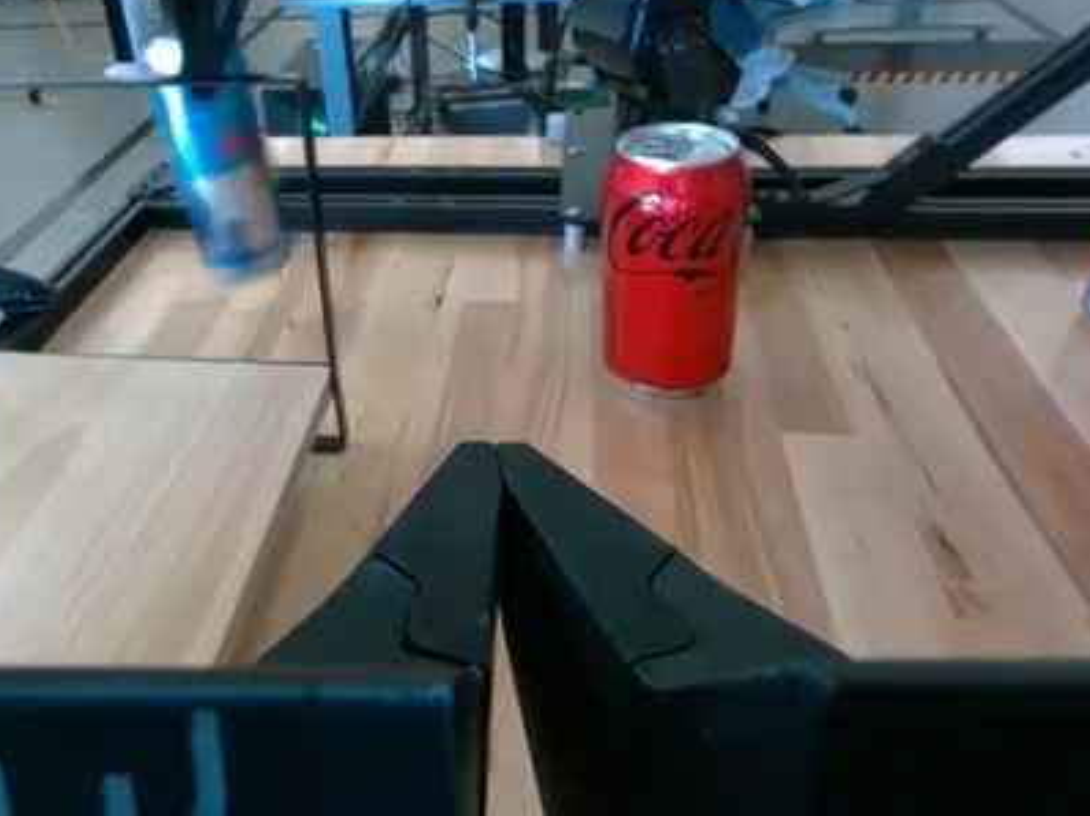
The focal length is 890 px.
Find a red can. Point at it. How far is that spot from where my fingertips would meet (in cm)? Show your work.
Where the fingertips would meet: at (498, 486), depth ≈ 11.0 cm
Red can: at (675, 209), depth ≈ 38.7 cm
Ahead = object depth − fingertip depth = 38.7 − 11.0 = 27.7 cm
Right of the fingertips ≈ 10.3 cm
Down from the fingertips ≈ -7.2 cm
Straight-line distance = √(ahead² + right² + down²) = √(27.7² + 10.3² + (-7.2)²) = 30.4 cm
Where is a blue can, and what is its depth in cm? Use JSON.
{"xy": [206, 116], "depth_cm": 44.8}
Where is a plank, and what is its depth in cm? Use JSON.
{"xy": [36, 524], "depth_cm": 33.3}
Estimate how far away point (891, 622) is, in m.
0.323
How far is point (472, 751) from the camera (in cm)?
3.9
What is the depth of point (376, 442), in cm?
43.3
